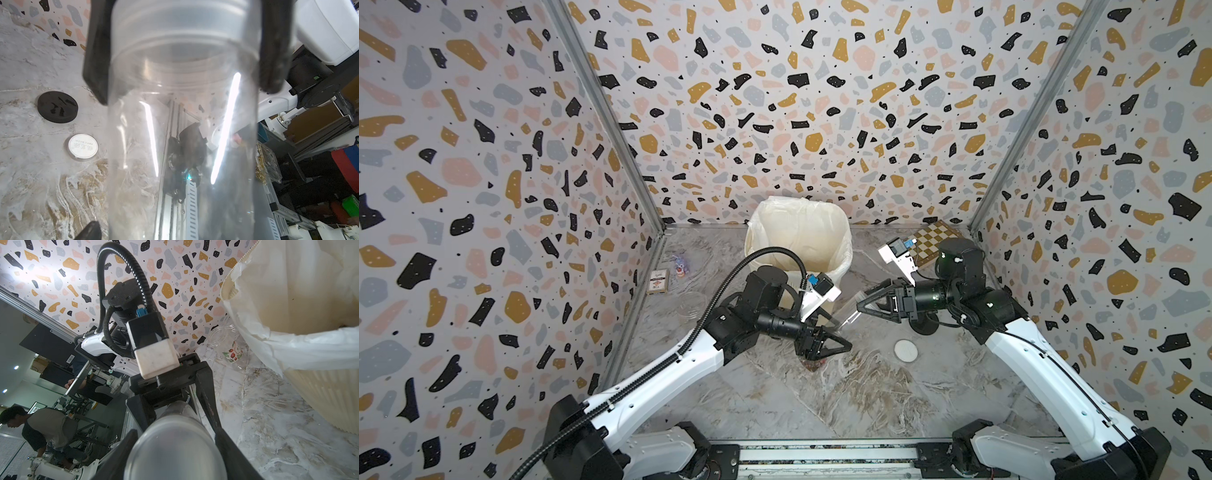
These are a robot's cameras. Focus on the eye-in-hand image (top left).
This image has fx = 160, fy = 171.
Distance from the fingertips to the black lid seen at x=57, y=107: 41.9 centimetres.
